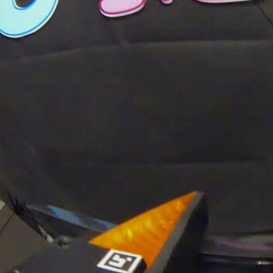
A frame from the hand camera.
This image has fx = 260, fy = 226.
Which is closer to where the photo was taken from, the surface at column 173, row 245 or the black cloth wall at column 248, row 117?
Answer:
The surface at column 173, row 245 is nearer the lens.
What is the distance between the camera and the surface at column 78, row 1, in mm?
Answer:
About 535 millimetres from the camera.
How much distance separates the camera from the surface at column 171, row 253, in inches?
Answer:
About 3.9 inches from the camera.
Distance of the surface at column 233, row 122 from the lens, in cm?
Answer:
55.4 centimetres or so.
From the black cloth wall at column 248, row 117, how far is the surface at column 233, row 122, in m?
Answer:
My estimate is 0.037 metres.
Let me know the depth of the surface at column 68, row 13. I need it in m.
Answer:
Looks like 0.564 metres.
